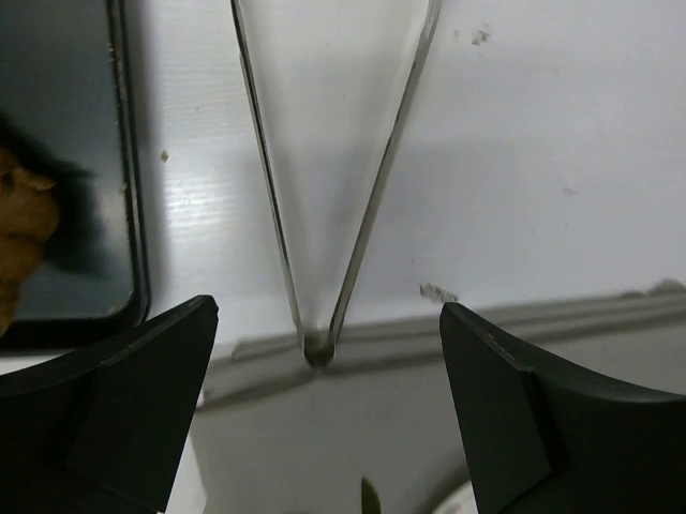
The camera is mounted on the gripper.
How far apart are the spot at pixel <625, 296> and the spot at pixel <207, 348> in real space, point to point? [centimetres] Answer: 30.9
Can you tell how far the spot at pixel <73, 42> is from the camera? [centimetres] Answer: 23.1
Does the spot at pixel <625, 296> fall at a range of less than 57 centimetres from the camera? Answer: Yes.
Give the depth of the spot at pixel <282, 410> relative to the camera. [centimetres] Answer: 29.0
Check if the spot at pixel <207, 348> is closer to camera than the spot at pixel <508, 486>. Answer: No.
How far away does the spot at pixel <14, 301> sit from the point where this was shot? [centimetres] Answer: 20.5
